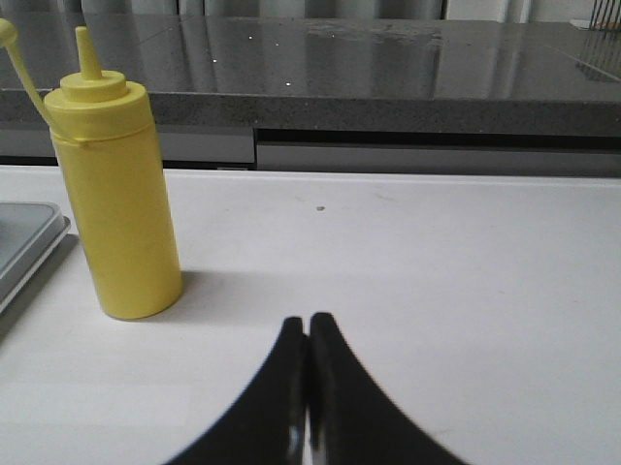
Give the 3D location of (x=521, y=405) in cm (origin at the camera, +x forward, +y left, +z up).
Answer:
(29.3, -13.0, -11.2)

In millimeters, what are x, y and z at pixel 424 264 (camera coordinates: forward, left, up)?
(420, -103, -38)

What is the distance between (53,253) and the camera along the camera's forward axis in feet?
1.407

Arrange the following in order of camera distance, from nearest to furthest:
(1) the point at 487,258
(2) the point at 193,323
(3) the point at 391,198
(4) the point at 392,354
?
(4) the point at 392,354
(2) the point at 193,323
(1) the point at 487,258
(3) the point at 391,198

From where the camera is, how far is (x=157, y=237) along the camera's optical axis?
1.102ft

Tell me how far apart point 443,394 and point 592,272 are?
20.5 cm

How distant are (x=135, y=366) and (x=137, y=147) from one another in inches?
5.64

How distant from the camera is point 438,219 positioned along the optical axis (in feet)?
1.602

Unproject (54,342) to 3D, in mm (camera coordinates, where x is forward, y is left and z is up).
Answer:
(336, 176, -84)

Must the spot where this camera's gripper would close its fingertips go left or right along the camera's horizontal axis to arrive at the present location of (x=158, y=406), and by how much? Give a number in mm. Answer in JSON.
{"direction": "left", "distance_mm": 93}

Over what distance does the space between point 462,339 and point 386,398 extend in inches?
11.27

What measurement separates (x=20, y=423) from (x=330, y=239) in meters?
0.277

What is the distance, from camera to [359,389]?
0.261ft

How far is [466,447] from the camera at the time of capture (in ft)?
0.881

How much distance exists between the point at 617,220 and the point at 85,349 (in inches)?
19.69

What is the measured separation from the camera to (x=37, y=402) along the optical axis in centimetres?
29.2

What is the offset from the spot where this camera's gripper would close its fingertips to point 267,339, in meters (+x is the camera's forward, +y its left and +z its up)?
(0.224, 0.032, -0.052)

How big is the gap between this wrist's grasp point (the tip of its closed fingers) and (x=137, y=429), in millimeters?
209

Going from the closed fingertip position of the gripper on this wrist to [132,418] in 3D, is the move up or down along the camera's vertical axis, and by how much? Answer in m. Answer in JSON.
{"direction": "down", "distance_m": 0.084}

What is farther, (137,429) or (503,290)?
(503,290)

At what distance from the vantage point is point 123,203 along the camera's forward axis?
12.04 inches

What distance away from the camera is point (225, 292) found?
387 millimetres

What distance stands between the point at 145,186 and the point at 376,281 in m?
0.200

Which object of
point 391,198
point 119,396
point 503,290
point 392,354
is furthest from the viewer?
point 391,198

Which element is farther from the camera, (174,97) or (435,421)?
(174,97)

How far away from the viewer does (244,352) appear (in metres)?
0.330
